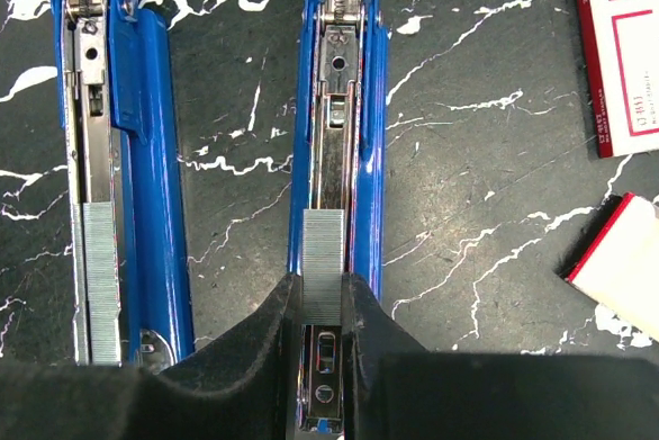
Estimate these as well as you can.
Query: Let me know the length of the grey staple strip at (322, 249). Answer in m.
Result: approx. 0.035 metres
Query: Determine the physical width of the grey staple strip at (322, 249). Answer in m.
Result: approx. 0.013 metres
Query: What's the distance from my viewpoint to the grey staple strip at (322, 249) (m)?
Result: approx. 0.148 metres
